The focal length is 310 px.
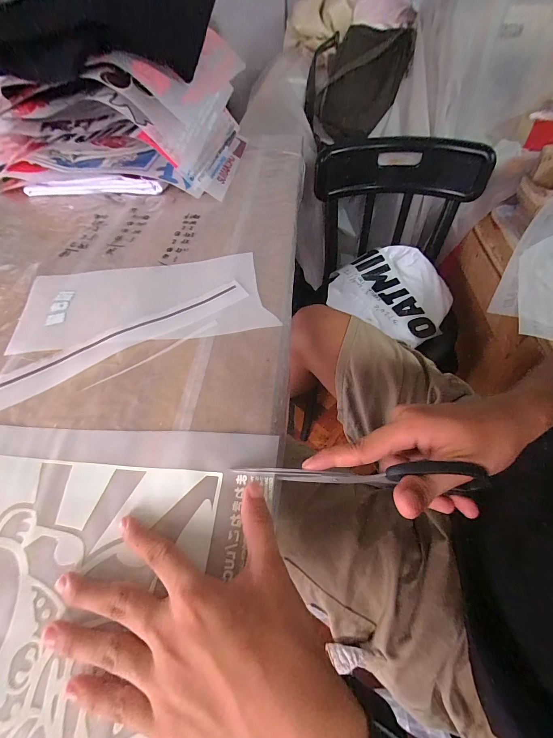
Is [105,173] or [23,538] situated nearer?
[23,538]

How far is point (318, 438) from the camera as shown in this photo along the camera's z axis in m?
1.110

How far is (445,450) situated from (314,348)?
0.282 metres

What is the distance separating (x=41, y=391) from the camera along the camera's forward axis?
1.026ft

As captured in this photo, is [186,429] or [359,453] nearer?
[359,453]

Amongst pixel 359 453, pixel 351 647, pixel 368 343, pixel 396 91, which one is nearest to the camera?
pixel 359 453

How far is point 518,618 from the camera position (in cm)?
31.8

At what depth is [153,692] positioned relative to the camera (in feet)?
0.553

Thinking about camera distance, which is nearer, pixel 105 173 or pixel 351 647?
pixel 351 647

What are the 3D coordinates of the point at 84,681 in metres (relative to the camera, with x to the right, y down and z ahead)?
(-0.113, 0.184, 0.185)

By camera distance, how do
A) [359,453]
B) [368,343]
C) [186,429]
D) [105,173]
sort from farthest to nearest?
[105,173] > [368,343] > [186,429] > [359,453]

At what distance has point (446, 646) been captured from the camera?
29.1 centimetres

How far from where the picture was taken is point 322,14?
2.939 feet

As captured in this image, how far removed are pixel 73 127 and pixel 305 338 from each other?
1.596 feet

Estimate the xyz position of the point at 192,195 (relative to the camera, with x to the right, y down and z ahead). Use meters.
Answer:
(-0.133, -0.275, 0.496)

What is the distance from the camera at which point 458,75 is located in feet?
2.380

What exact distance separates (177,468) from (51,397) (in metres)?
0.157

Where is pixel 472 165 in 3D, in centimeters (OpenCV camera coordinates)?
(46.1, -47.7, 73.7)

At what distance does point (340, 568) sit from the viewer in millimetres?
305

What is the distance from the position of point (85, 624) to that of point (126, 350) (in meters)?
0.231

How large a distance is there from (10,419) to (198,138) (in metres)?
0.505

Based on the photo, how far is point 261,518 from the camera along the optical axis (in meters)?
0.224

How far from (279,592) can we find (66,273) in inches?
17.86
